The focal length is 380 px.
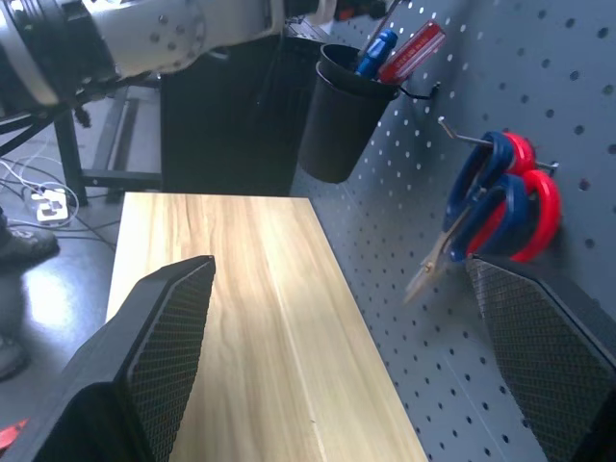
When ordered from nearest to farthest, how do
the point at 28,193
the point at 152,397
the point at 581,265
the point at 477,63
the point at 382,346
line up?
1. the point at 152,397
2. the point at 581,265
3. the point at 477,63
4. the point at 382,346
5. the point at 28,193

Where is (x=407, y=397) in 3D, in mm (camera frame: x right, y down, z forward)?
(104, 166, 377)

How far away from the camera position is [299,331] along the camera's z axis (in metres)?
0.43

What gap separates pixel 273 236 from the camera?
55.6cm

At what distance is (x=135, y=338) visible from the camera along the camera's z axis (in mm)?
63

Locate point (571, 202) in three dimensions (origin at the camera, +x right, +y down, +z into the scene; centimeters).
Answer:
(15.3, -1.6, 21.4)

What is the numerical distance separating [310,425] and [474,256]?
0.30 meters

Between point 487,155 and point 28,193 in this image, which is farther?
point 28,193

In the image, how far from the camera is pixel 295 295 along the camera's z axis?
18.56 inches

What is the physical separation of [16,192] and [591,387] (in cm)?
166.1

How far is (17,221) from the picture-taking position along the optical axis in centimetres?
123.3

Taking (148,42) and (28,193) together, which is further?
(28,193)

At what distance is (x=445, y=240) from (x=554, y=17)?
155 millimetres

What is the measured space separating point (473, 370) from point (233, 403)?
21.2 cm

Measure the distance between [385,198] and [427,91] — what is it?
4.71 inches

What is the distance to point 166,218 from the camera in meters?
0.53

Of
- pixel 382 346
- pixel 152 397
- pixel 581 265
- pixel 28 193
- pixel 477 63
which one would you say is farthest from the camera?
pixel 28 193

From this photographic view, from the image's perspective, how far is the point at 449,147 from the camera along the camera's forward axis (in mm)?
310

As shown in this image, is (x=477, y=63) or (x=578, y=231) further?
(x=477, y=63)

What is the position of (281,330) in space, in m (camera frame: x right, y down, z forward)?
(-0.024, 0.112, 0.427)

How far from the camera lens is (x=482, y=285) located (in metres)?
0.10

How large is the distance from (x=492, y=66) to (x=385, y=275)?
0.23m

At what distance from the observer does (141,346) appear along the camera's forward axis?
0.06m
